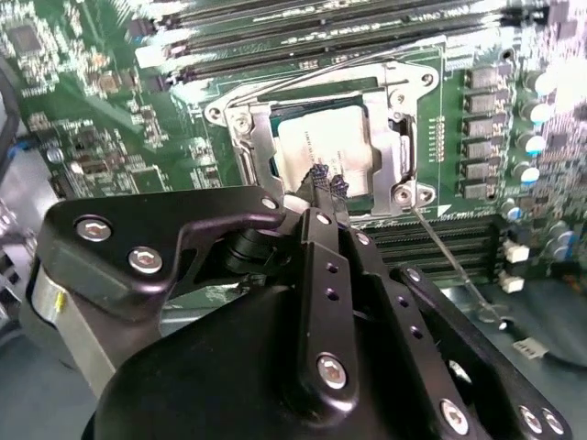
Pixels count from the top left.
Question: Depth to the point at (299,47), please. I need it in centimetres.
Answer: ~14.8 cm

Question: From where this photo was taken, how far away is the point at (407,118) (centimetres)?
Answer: ~16.0 cm

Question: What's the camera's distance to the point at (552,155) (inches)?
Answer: ~6.6 in

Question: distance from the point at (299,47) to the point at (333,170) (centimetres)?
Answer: ~5.5 cm

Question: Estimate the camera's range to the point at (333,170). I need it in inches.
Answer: ~6.7 in

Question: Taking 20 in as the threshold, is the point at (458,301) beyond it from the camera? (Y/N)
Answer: N

